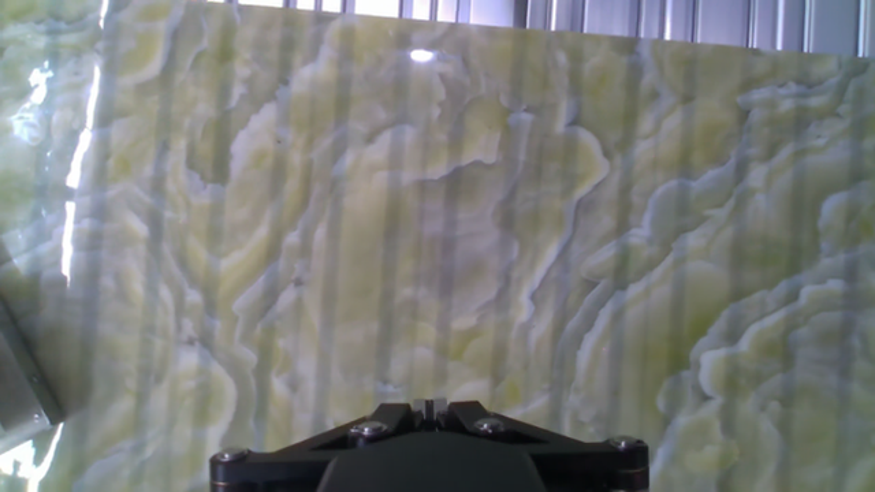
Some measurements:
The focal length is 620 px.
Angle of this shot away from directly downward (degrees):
1
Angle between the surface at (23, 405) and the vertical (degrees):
80
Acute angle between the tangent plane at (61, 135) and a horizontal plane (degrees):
0
